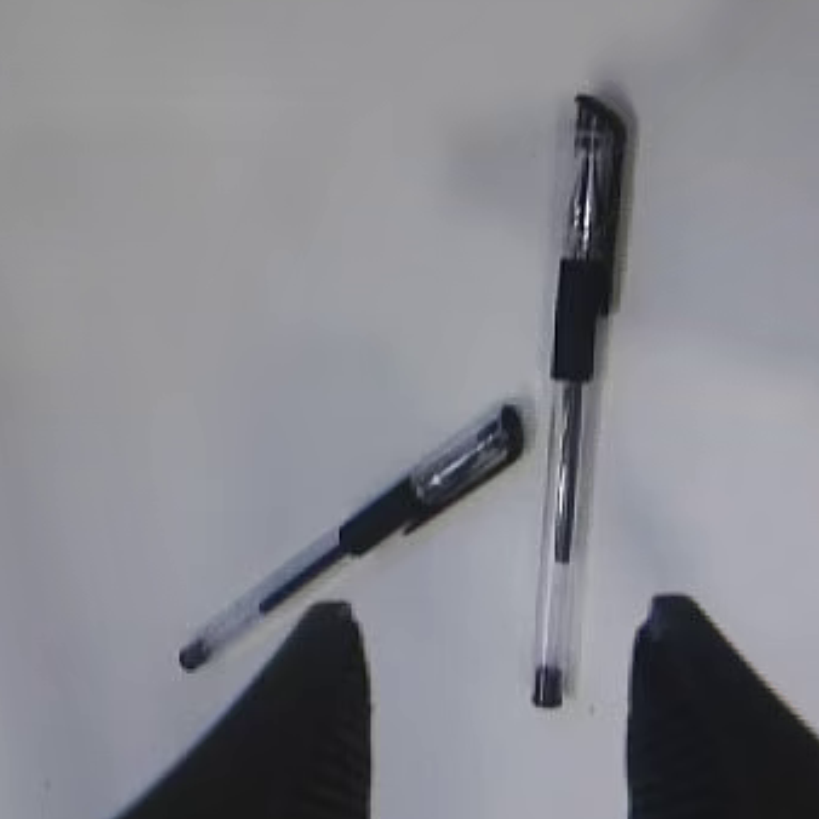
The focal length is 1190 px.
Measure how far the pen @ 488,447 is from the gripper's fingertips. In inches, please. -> 7.1
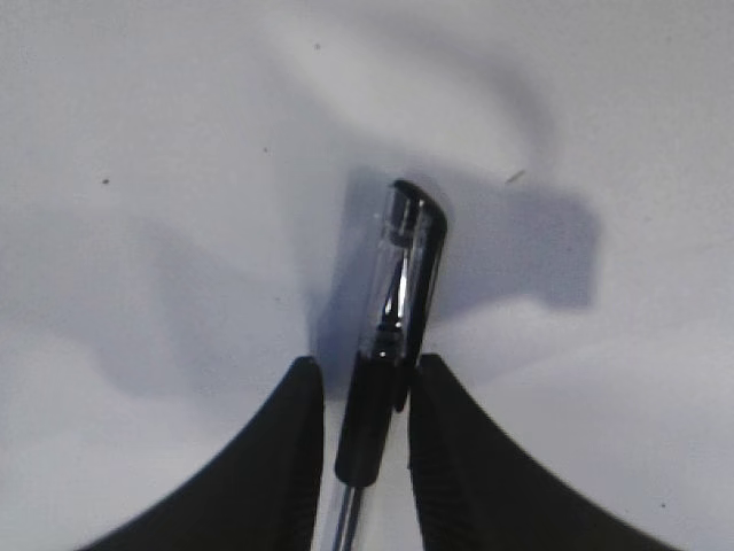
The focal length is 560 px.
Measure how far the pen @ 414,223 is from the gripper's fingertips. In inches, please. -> 1.4
